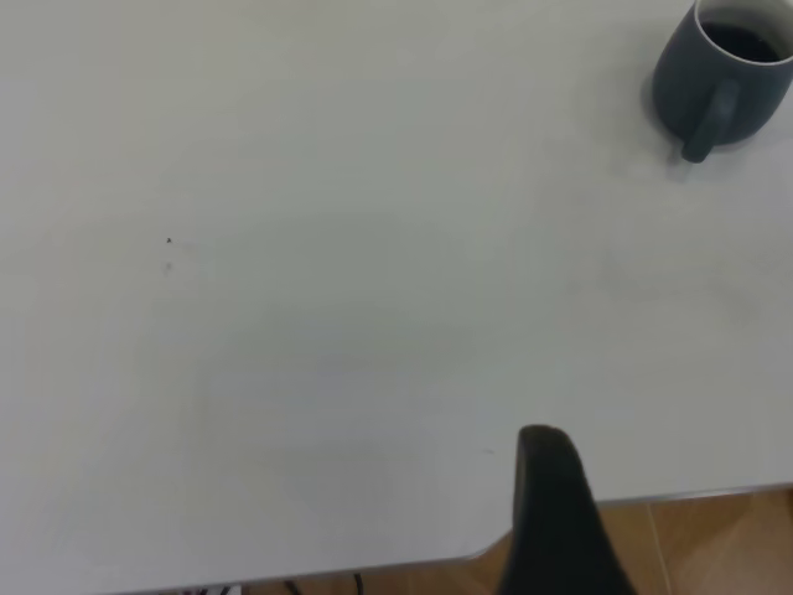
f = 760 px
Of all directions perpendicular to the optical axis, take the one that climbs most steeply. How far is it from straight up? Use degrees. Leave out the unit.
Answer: 64
